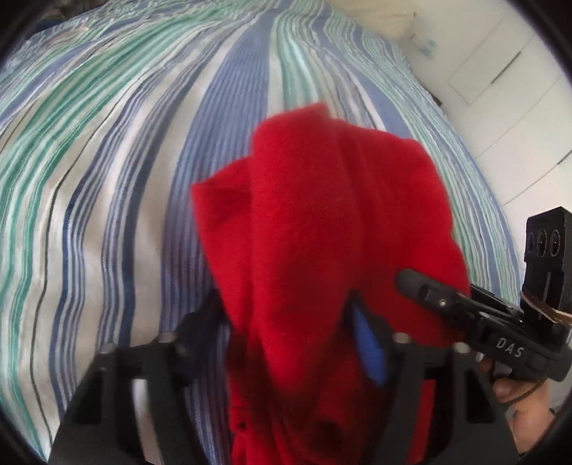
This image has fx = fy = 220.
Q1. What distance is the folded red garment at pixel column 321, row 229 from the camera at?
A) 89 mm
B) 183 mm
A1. A)

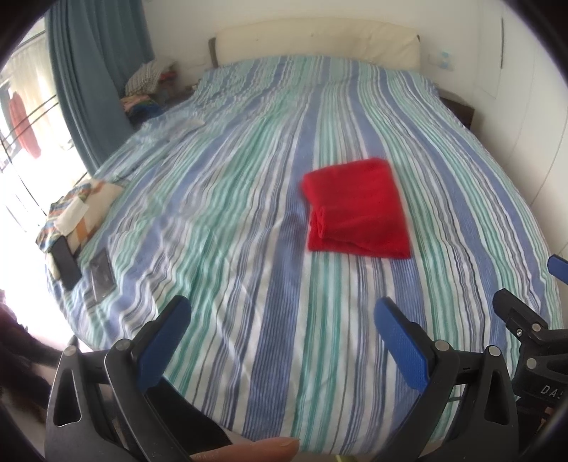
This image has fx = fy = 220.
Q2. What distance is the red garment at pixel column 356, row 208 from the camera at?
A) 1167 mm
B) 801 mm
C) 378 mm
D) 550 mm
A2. C)

